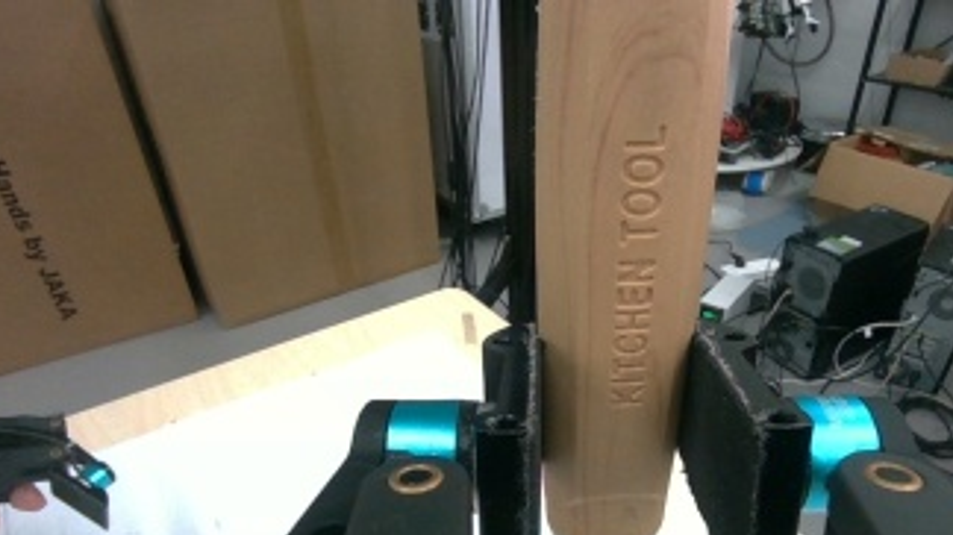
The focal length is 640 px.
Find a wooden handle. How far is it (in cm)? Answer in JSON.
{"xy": [630, 51], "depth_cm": 7.7}
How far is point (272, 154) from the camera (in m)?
1.77
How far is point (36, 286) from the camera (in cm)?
163.0
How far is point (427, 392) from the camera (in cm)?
59.8
